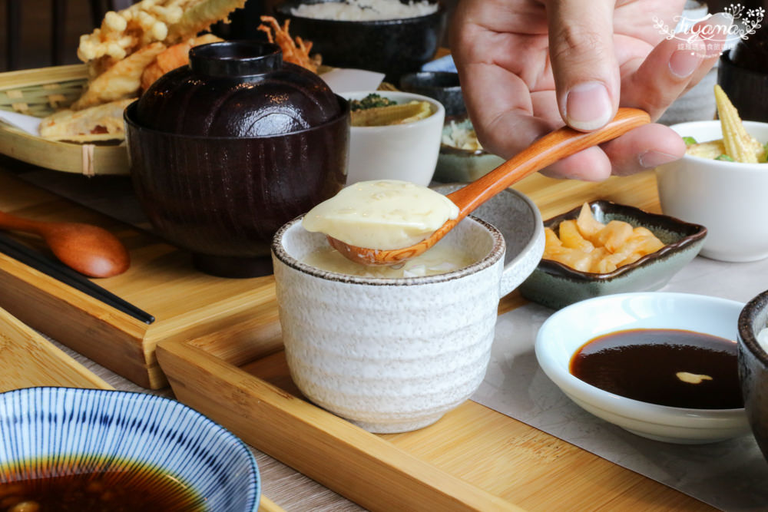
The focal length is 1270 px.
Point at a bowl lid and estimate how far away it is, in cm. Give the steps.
Pixel: (236, 94)
Edges: (141, 96), (332, 91)
Span in the image = √((332 − 141)² + (96 − 91)²) = 191 px
Actual span ≈ 8.2 cm
Depth = focal length × actual span ÷ span in the image = 1270 × 8.2 ÷ 191 = 54.5 cm
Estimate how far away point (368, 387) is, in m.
0.455
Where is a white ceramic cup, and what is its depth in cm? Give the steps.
Pixel: (395, 328)
Edges: (286, 351), (537, 262)
Span in the image = √((537 − 286)² + (351 − 262)²) = 266 px
Actual span ≈ 9.5 cm
Depth = focal length × actual span ÷ span in the image = 1270 × 9.5 ÷ 266 = 45.4 cm
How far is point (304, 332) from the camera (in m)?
0.456
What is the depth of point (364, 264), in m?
0.479
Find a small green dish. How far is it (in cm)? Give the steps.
Pixel: (625, 277)
Edges: (521, 291), (705, 229)
Span in the image = √((705 − 521)² + (291 − 229)²) = 194 px
Actual span ≈ 8.5 cm
Depth = focal length × actual span ÷ span in the image = 1270 × 8.5 ÷ 194 = 55.6 cm
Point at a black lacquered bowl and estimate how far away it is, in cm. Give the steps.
Pixel: (235, 153)
Edges: (168, 240), (299, 67)
Span in the image = √((299 − 168)² + (240 − 67)²) = 217 px
Actual span ≈ 9.4 cm
Depth = focal length × actual span ÷ span in the image = 1270 × 9.4 ÷ 217 = 55.0 cm
